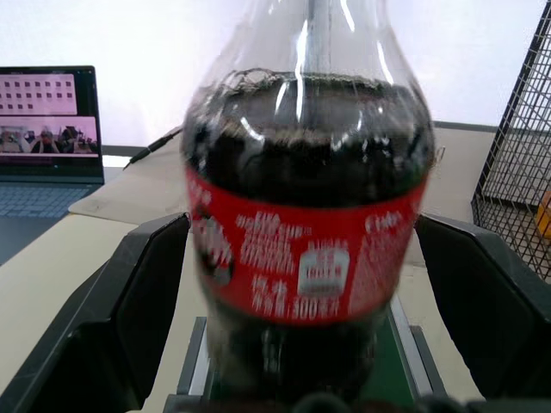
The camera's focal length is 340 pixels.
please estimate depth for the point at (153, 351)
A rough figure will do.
About 0.07 meters.
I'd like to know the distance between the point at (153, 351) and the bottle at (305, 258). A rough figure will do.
About 0.04 meters.
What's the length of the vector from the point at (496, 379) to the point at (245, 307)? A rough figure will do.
About 0.05 meters.
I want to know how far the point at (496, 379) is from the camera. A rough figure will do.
About 0.07 meters.
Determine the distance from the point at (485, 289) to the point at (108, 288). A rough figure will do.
About 0.07 meters.
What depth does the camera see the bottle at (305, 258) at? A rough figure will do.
About 0.06 meters.
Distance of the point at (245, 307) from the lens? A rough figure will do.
About 0.07 meters.
